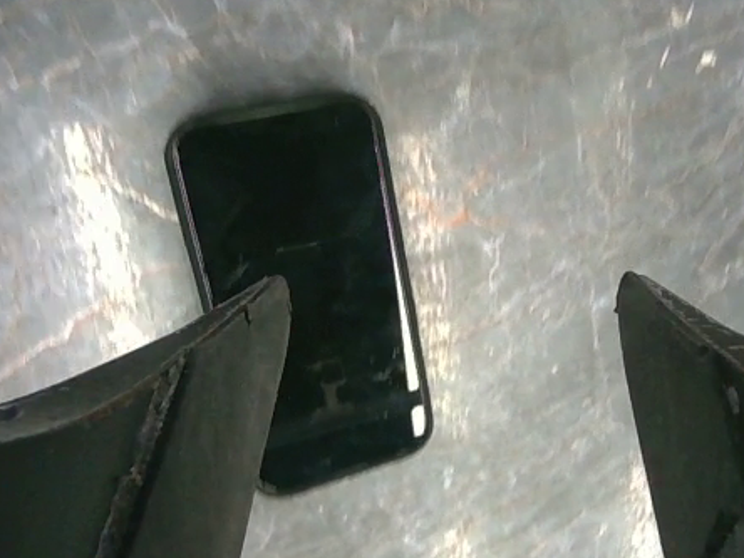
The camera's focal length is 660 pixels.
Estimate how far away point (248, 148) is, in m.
0.227
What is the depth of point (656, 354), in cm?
11.9
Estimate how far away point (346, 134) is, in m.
0.236
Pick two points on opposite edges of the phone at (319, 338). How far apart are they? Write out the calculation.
Physical size: about 14.7 cm
Endpoints: (265, 106), (351, 473)
Apparent size = sqrt((351 - 265)^2 + (473 - 106)^2) = 377 px
